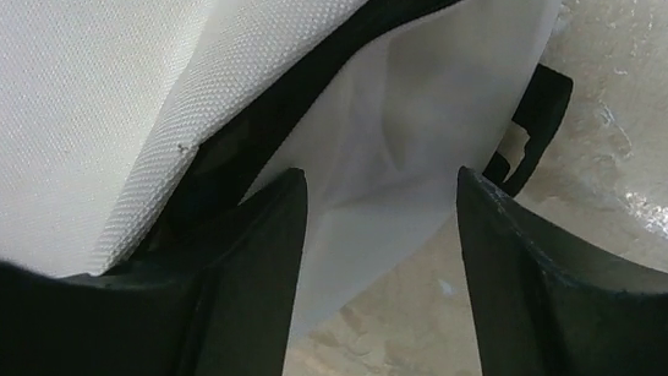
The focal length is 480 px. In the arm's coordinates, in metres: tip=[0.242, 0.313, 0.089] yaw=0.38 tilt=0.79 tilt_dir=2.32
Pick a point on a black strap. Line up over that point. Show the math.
Black strap: at (540, 127)
Where the gripper would land: (416, 153)
Error right in the image ≈ 0.045 m
Error up in the image ≈ 0.010 m
Image right, in the arm's axes = (cos(yaw), sin(yaw)) = (cos(0.38), sin(0.38)) = (0.929, 0.371)
Image up, in the arm's axes = (-sin(yaw), cos(yaw)) = (-0.371, 0.929)
Move = error right × image right + error up × image up = 0.045 × (0.929, 0.371) + 0.010 × (-0.371, 0.929) = (0.038, 0.026) m
Target = tip + move = (0.242, 0.313) + (0.038, 0.026) = (0.280, 0.339) m
Distance to move = √(0.038² + 0.026²) = 0.046 m
Already lined up (within 0.02 m)? 0.046 ≥ 0.02, so no
